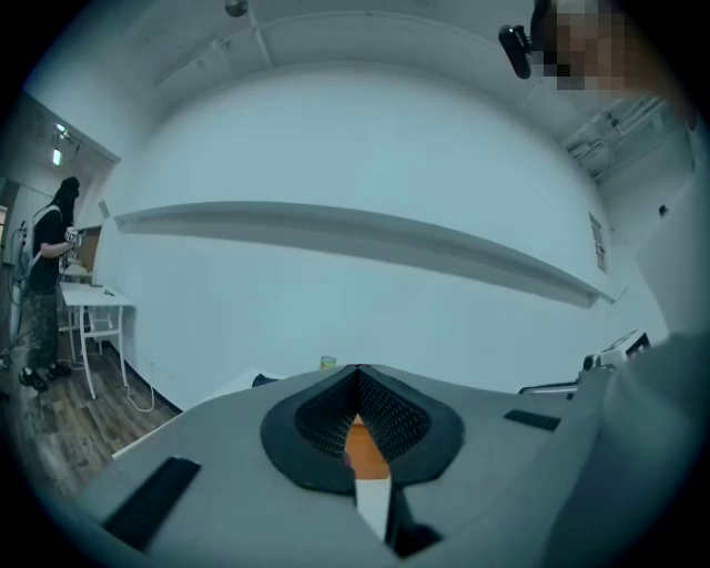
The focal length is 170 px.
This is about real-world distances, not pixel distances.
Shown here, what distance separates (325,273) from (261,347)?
51.3 cm

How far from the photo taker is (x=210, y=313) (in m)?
0.773

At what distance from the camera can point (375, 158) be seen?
666 mm

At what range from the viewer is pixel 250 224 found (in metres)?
0.814

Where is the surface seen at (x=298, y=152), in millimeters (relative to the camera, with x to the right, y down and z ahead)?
(-281, -641, 669)

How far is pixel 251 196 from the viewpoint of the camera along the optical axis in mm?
651

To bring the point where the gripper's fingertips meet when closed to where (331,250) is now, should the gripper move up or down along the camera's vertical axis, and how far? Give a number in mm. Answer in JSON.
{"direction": "up", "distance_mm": 219}

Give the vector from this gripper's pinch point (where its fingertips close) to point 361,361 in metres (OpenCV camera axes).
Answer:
(0.013, 0.323, 0.660)

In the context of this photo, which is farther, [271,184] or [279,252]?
[279,252]

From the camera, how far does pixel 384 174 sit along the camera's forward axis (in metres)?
0.660

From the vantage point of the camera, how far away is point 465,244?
2.486 ft

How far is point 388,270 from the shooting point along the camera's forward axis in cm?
80.3

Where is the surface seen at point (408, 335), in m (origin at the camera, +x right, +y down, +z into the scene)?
(0.255, 0.254, 0.781)

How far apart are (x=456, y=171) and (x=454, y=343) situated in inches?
34.61

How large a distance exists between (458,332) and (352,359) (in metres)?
0.569

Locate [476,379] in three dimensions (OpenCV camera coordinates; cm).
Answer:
(68.7, 55.4, 76.3)

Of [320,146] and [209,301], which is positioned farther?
[209,301]

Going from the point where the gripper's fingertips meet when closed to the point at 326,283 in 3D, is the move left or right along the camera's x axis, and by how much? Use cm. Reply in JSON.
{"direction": "left", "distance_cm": 15.2}

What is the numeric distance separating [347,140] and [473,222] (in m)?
0.715

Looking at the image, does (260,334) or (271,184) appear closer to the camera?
(271,184)

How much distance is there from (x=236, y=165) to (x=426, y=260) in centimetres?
112.1

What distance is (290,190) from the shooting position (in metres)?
0.653

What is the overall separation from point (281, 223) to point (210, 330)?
73.7cm

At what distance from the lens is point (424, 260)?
809 millimetres

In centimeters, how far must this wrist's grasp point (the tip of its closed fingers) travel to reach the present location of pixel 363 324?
68.8
